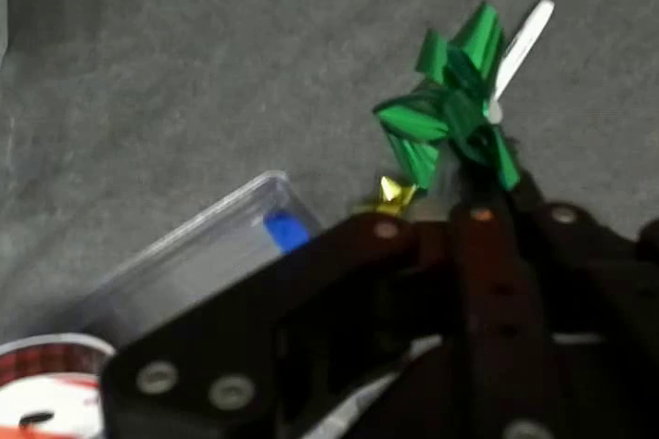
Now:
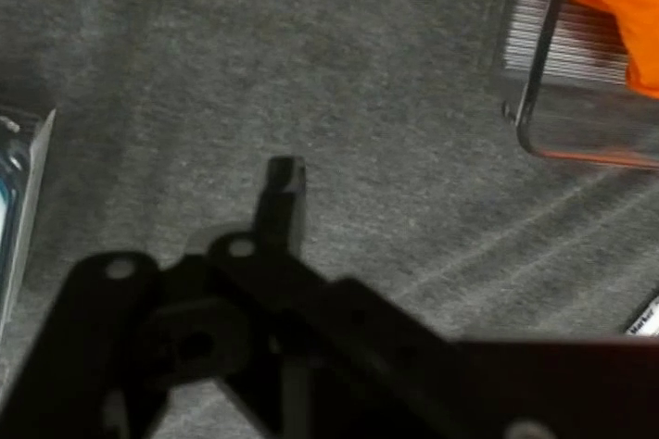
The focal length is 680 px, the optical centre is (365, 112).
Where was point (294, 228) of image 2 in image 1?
on the gripper
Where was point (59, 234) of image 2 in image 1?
[31, 8]
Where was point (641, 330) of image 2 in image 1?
[510, 58]
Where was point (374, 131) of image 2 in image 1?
out of view
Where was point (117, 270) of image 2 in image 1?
on the gripper
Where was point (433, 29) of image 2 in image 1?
out of view
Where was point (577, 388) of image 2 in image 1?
on the gripper
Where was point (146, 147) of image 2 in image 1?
out of view
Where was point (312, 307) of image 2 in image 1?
on the gripper
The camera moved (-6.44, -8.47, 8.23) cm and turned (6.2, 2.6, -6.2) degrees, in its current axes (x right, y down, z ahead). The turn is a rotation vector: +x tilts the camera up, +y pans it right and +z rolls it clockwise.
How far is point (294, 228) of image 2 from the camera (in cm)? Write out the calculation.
Match in image 1: it moves with the camera, so can't triangulate
Estimated depth ≈ 12.7 cm
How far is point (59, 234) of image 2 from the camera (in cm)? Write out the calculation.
Match in image 1: (31, 8)
Lens distortion: small
Without the rotation = (31, 8) rotated by (-6.2, -2.6, 6.2) degrees = (6, 43)
Disparity in y = 43 - 234 = -191 px
Pixels from centre = 43 - 112 = -69 px
Depth = (focal length · move down - pixels from centre · move ahead) / disparity = (680 · (-8.47) - (-69) · 8.23) / (-191) = (-5759.6 - (-567.87)) / (-191) = -5191.73 / (-191) = 27.2 cm
